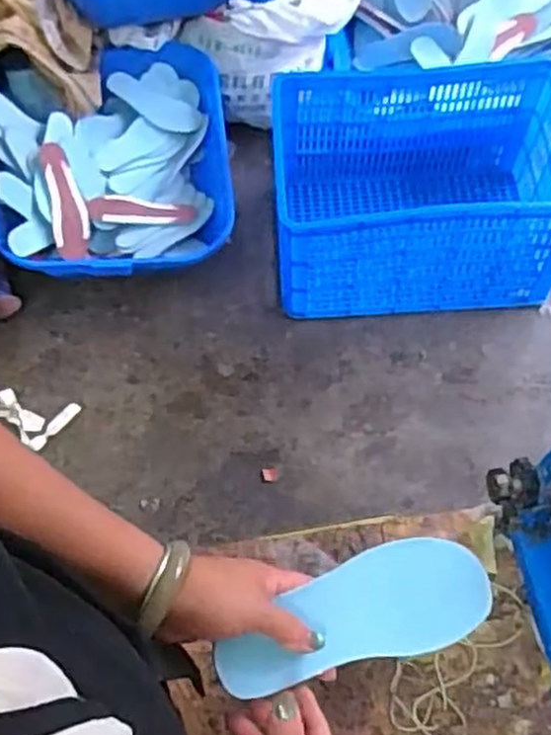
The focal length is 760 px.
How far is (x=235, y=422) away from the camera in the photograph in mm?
1565

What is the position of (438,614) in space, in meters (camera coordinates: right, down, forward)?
(0.122, 0.185, 0.559)

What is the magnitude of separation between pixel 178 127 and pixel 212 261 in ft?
1.053

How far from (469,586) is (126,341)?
4.005 ft

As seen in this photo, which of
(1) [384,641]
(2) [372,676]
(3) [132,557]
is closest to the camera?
(3) [132,557]

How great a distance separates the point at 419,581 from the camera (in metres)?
0.562

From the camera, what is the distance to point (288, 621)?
48.6 centimetres

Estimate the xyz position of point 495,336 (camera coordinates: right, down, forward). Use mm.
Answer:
(473, -63, 1684)

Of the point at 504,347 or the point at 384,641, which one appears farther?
the point at 504,347

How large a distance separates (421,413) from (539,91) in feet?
2.375

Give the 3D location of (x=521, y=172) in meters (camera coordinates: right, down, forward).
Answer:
(0.571, -0.448, 1.856)

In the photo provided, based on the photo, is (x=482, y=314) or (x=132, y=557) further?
(x=482, y=314)

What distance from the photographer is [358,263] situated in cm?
157.1

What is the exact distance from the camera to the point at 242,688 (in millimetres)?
491

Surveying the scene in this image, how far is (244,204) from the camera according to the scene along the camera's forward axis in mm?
1794

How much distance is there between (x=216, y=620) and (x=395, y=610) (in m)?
0.149

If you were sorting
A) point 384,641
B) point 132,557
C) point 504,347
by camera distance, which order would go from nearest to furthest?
point 132,557 < point 384,641 < point 504,347

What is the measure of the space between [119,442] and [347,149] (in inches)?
32.91

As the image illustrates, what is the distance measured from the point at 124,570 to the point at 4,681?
0.245 meters

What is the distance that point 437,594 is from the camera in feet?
1.852

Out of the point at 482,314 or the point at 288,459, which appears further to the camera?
the point at 482,314

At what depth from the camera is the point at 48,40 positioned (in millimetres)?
1627

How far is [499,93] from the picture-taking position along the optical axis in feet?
5.617
